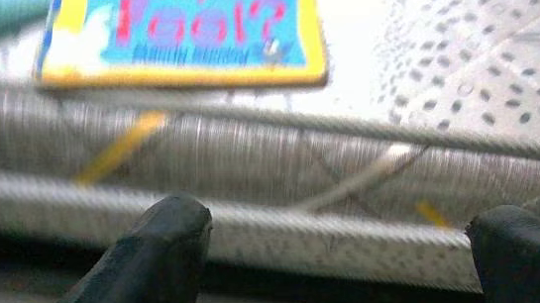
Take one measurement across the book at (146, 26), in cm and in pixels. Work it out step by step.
Real size ≈ 17.4 cm
Opposite edges: (47, 26), (320, 26)
Size in pixels = 320 - 47 = 273 px
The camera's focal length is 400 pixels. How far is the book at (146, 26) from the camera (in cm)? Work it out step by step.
Depth = focal length * real size / size in pixels = 400 * 17.4 / 273 = 25.5 cm
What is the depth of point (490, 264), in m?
0.090
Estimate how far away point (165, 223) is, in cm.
8.0
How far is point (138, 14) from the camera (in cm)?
26.3
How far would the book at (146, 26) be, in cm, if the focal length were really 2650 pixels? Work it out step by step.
Depth = focal length * real size / size in pixels = 2650 * 17.4 / 273 = 168.9 cm
